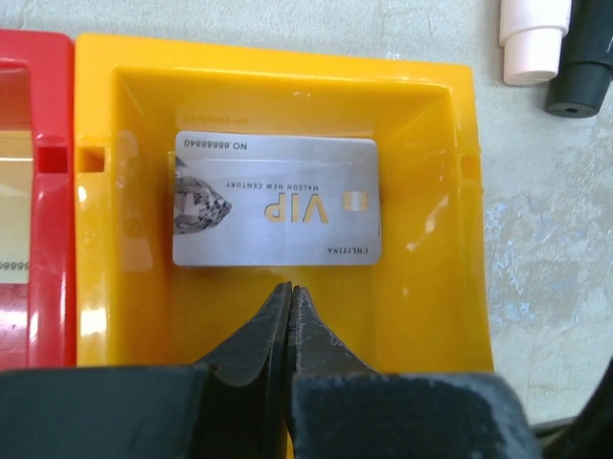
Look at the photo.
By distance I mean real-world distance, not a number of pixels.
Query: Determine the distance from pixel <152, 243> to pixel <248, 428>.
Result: Approx. 10.5 centimeters.
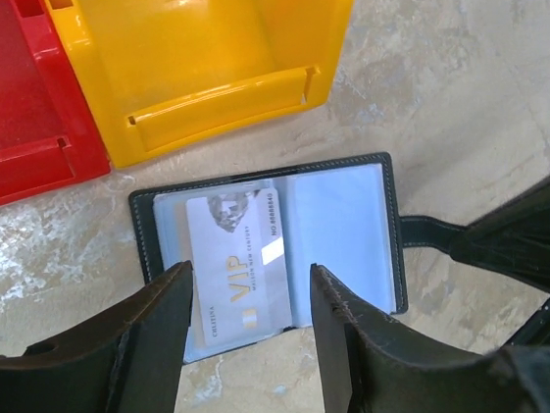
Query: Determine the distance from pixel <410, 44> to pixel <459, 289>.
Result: Approx. 18.9 centimeters.
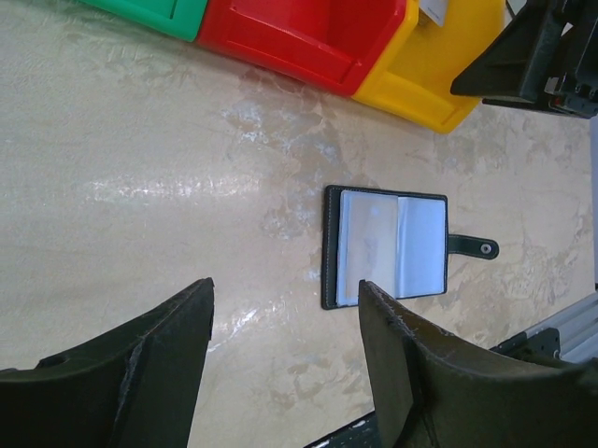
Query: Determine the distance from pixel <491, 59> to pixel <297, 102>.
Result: Approx. 15.2 centimeters.
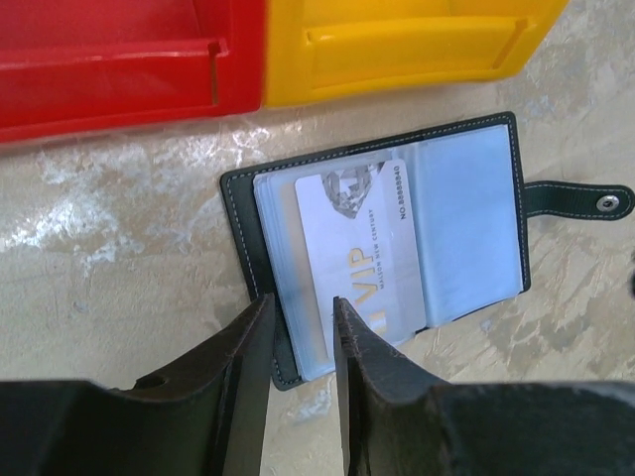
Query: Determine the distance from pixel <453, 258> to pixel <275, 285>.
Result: Approx. 9.5 centimeters.
